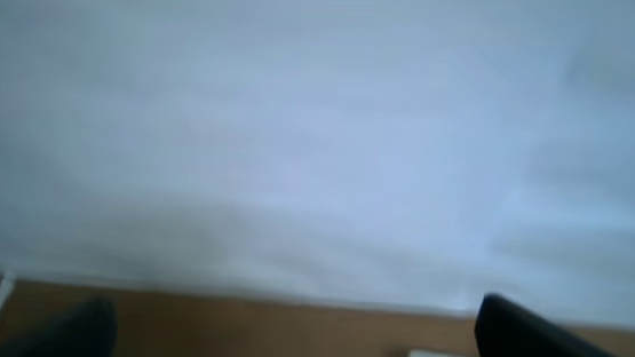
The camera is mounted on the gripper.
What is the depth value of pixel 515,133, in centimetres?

44.8 cm or so.

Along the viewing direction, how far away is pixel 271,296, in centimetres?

About 65.3 cm from the camera.

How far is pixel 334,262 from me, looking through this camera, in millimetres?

592 mm or so.

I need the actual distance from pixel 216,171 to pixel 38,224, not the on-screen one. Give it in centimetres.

approx 33.8 cm

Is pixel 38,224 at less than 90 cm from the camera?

yes

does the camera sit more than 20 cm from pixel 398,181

yes

